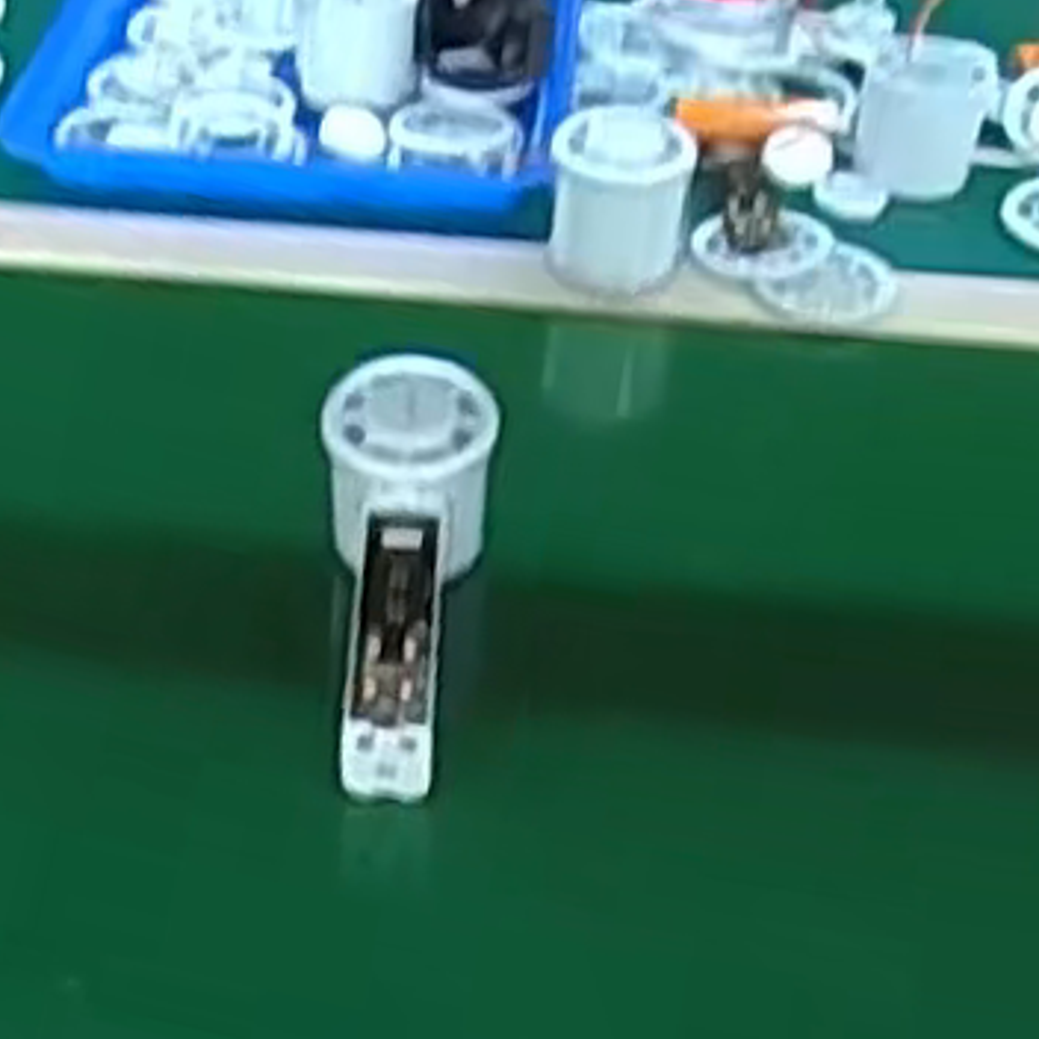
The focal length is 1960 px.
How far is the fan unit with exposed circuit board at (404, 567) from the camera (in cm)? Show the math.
Opposite edges: (409, 353), (409, 805)
Actual span ≈ 14.7 cm
Span in pixels = 805 - 353 = 452 px
Depth = focal length * actual span / span in pixels = 1960 * 14.7 / 452 = 63.7 cm
